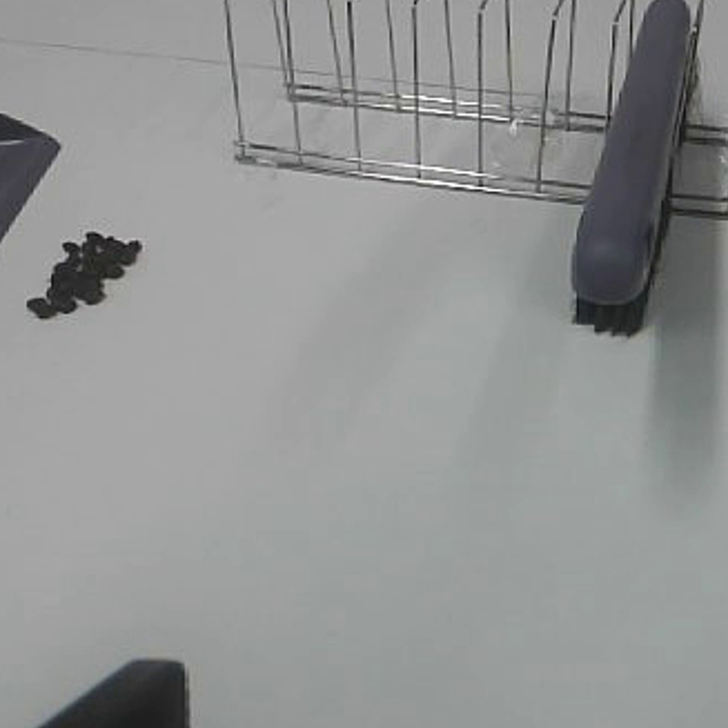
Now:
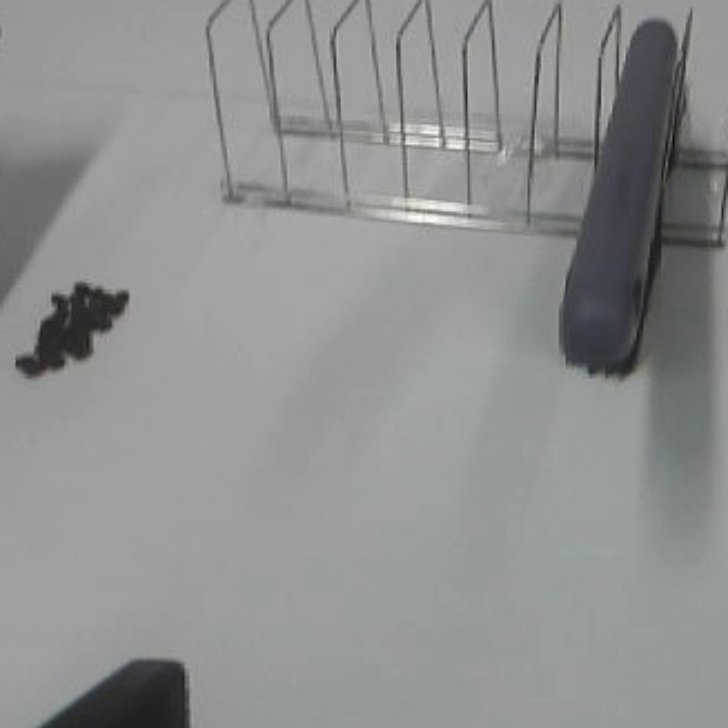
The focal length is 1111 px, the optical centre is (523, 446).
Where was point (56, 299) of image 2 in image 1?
[68, 246]
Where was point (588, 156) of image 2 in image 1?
[599, 128]
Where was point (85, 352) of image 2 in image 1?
[97, 298]
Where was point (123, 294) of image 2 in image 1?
[135, 244]
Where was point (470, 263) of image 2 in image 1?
[480, 226]
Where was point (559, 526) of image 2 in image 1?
[563, 477]
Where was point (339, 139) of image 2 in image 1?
[352, 104]
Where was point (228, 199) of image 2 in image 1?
[240, 157]
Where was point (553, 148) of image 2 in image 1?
[564, 120]
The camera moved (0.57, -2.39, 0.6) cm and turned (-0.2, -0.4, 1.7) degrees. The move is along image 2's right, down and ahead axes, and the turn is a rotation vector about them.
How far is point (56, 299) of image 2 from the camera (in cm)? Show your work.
Same point in image 1: (68, 246)
Lens distortion: small
Corrected for the turn = (68, 246) rotated by (0.2, 0.4, -1.7) degrees = (71, 256)
Parallax in y = 256 − 299 = -43 px
Pixels from centre = 256 − 446 = -190 px
Depth = (focal length × move down − pixels from centre × move ahead) / parallax = (1111 × (-2.39) − (-190) × 0.6) / (-43) = (-2655.29 − (-114)) / (-43) = -2541.29 / (-43) = 59.1 cm
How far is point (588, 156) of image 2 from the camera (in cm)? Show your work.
Same point in image 1: (599, 128)
Lens distortion: small
Corrected for the turn = (599, 128) rotated by (0.2, 0.4, -1.7) degrees = (597, 121)
Parallax in y = 121 − 156 = -35 px
Pixels from centre = 121 − 446 = -325 px
Depth = (focal length × move down − pixels from centre × move ahead) / parallax = (1111 × (-2.39) − (-325) × 0.6) / (-35) = (-2655.29 − (-195)) / (-35) = -2460.29 / (-35) = 70.3 cm
